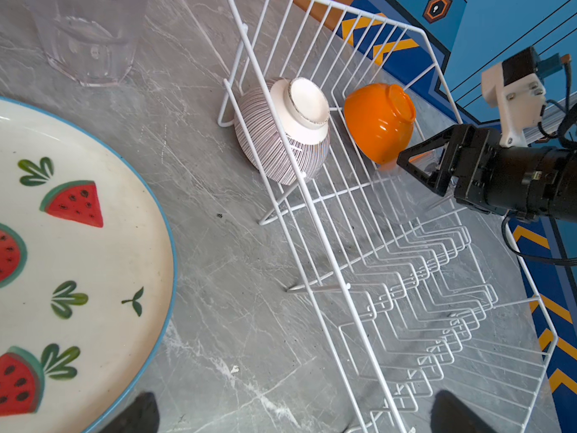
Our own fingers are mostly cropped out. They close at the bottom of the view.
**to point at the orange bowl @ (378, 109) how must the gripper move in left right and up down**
0.114 m to the right / 0.072 m up

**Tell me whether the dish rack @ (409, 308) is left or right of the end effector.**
right

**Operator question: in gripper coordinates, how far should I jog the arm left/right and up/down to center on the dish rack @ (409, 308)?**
0.167 m to the right / 0.171 m down

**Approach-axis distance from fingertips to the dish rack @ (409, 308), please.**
roughly 0.265 m

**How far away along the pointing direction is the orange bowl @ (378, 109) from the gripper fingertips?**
roughly 0.351 m

